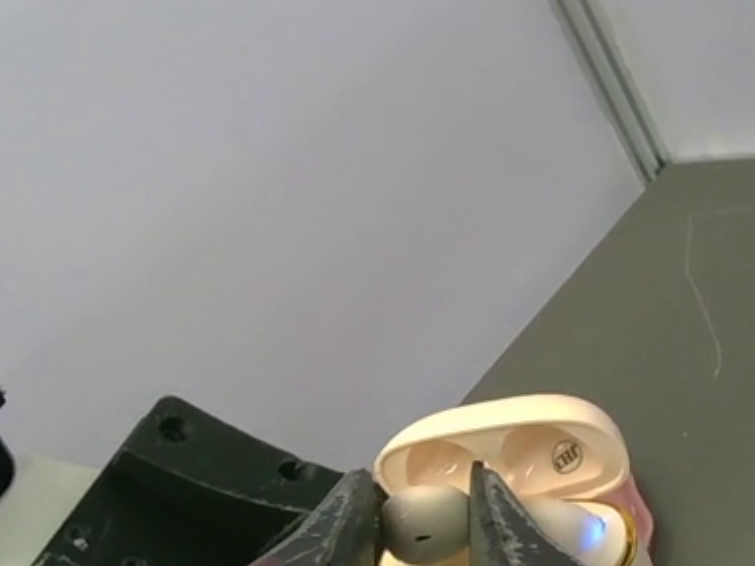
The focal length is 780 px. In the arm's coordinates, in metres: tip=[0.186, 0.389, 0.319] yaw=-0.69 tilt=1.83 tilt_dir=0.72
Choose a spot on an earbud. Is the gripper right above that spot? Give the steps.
Earbud: at (425, 517)
Going straight down, the gripper lands at: (433, 500)
Gap right in the picture ≈ -0.002 m
Gap up in the picture ≈ -0.004 m
Picture right, in the arm's axes = (cos(yaw), sin(yaw)) = (cos(-0.69), sin(-0.69)) = (0.771, -0.637)
Picture up, in the arm's axes = (-sin(yaw), cos(yaw)) = (0.637, 0.771)
Move = gap right * picture right + gap up * picture up = -0.002 * (0.771, -0.637) + (-0.004) * (0.637, 0.771) = (-0.004, -0.002) m
New position = tip + move = (0.186, 0.389) + (-0.004, -0.002) = (0.182, 0.387) m
Distance to move = sqrt((-0.004)^2 + (-0.002)^2) = 0.004 m
Lined up (within 0.02 m)? 0.004 < 0.02, so yes
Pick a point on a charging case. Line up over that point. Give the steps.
Charging case: at (552, 445)
Going straight down, the gripper lands at: (433, 500)
Gap right in the picture ≈ 0.023 m
Gap up in the picture ≈ 0.010 m
Picture right, in the arm's axes = (cos(yaw), sin(yaw)) = (cos(-0.69), sin(-0.69)) = (0.771, -0.637)
Picture up, in the arm's axes = (-sin(yaw), cos(yaw)) = (0.637, 0.771)
Move = gap right * picture right + gap up * picture up = 0.023 * (0.771, -0.637) + 0.010 * (0.637, 0.771) = (0.024, -0.007) m
New position = tip + move = (0.186, 0.389) + (0.024, -0.007) = (0.210, 0.382) m
Distance to move = sqrt(0.024^2 + (-0.007)^2) = 0.025 m
Lined up to begin with (within 0.02 m)? 0.025 >= 0.02, so no
